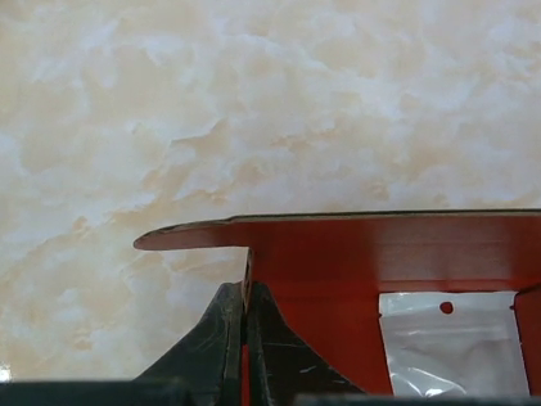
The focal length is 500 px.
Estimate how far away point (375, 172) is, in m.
0.236
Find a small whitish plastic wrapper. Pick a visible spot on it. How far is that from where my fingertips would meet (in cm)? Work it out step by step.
Where the fingertips would meet: pixel (246, 296), depth ≈ 14.9 cm
Small whitish plastic wrapper: pixel (463, 352), depth ≈ 20.8 cm
Forward = object depth - fingertip depth = 20.8 - 14.9 = 5.9 cm
Right of the fingertips ≈ 9.1 cm
Down from the fingertips ≈ 3.1 cm
Straight-line distance = sqrt(forward^2 + right^2 + down^2) = sqrt(5.9^2 + 9.1^2 + 3.1^2) = 11.3 cm
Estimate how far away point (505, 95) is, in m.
0.247
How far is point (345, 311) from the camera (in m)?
0.210
